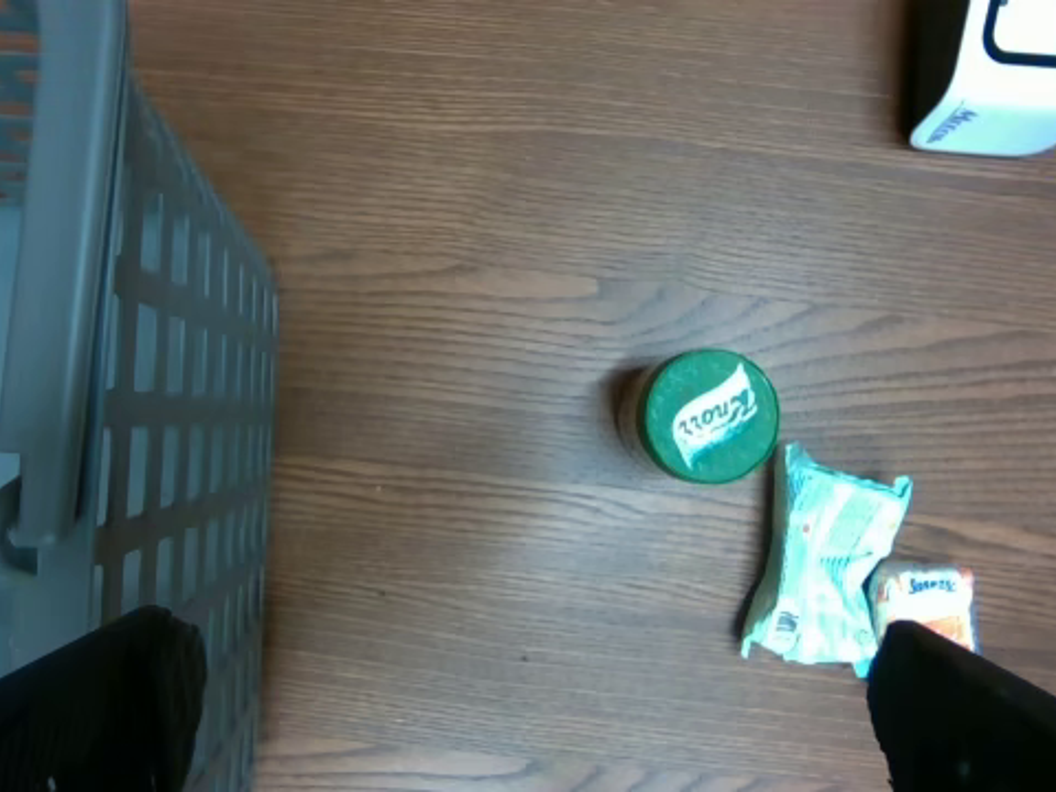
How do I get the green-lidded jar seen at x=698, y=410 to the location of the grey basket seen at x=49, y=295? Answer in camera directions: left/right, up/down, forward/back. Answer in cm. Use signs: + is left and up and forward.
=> [+18.0, +2.7, -18.7]
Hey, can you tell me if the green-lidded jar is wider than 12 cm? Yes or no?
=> no
